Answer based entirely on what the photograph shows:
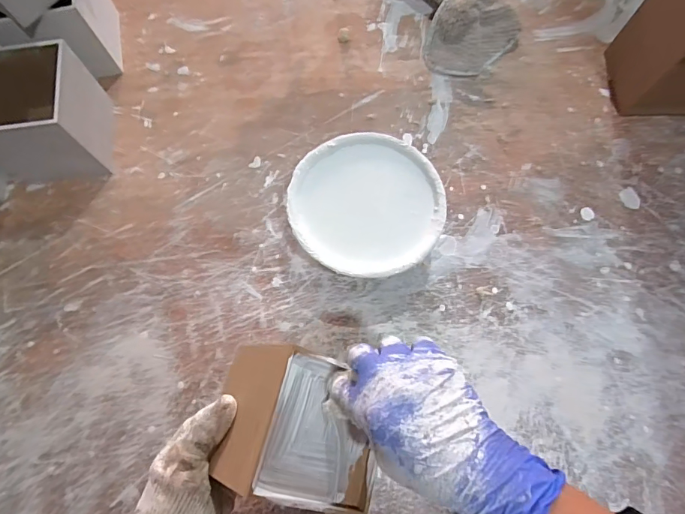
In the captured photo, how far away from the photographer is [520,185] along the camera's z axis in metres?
0.55

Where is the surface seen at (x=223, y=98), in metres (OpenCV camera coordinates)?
(-0.162, -0.217, 0.591)

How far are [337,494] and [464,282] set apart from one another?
0.905 feet

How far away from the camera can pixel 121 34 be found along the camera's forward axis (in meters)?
0.62

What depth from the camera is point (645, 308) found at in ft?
1.65

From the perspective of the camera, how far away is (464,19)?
602 mm

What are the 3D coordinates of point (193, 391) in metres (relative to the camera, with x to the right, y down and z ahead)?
(-0.162, 0.146, 0.463)

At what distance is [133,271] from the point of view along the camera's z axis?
0.51 m

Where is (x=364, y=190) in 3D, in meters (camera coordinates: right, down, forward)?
(0.026, -0.078, 0.500)

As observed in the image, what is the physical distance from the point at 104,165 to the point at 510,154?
0.53 meters

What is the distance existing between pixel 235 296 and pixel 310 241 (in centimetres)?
11.5

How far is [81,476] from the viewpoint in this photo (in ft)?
1.44

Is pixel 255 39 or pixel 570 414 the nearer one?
pixel 570 414

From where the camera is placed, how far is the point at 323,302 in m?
0.50

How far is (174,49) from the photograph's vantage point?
622 millimetres

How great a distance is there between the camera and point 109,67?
59.0cm

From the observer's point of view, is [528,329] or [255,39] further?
[255,39]

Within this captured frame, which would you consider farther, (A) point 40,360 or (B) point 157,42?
(B) point 157,42

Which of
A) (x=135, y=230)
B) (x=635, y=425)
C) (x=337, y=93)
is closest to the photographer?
(x=635, y=425)

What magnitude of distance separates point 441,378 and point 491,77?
48.2 cm

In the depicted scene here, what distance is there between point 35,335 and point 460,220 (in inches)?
20.44

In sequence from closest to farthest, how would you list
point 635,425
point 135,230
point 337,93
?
point 635,425
point 135,230
point 337,93

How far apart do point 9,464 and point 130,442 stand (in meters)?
0.12
